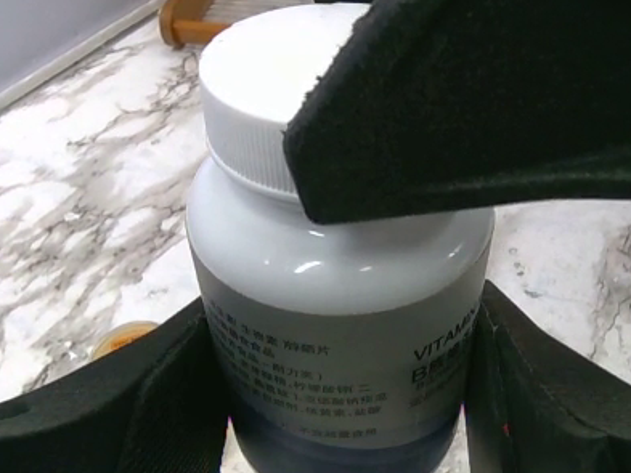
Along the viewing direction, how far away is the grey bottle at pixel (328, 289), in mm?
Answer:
Roughly 85 millimetres.
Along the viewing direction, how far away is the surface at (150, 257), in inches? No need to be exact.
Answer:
17 inches or so.
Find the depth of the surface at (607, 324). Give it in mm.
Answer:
Around 376 millimetres.
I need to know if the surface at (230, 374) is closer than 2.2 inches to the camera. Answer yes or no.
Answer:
no
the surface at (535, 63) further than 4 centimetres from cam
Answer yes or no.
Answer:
yes
